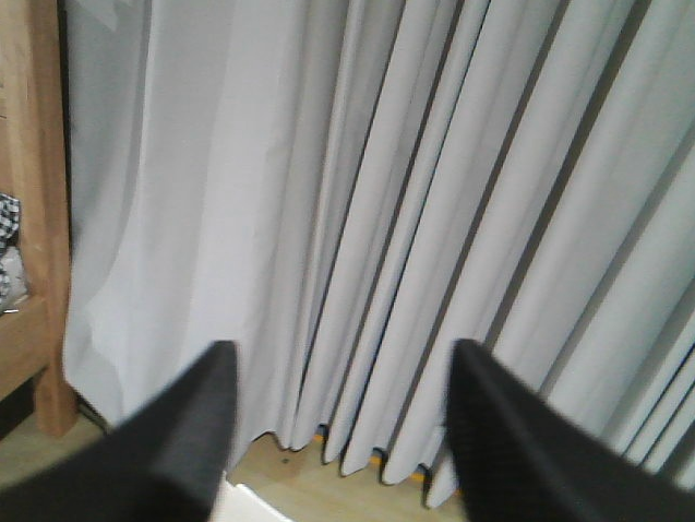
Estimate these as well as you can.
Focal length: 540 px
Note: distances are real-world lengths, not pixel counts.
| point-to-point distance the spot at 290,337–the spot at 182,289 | 253 millimeters |
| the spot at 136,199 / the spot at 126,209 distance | 99 millimeters |
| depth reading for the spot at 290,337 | 1170 millimeters |
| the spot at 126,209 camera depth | 1057 millimeters |
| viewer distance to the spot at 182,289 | 1056 millimeters |
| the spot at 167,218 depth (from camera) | 992 millimeters |
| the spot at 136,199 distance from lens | 973 millimeters |
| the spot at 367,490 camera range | 1305 millimeters |
